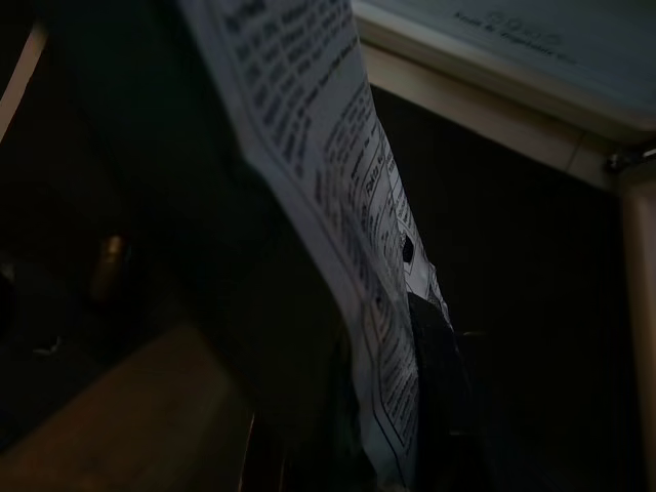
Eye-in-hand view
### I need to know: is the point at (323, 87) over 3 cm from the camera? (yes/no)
Yes

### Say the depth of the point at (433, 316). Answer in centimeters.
About 7.6 cm

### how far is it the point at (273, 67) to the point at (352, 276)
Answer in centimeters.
About 3.1 cm

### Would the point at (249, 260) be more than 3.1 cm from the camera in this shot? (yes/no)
Yes

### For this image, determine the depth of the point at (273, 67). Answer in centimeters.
About 5.1 cm

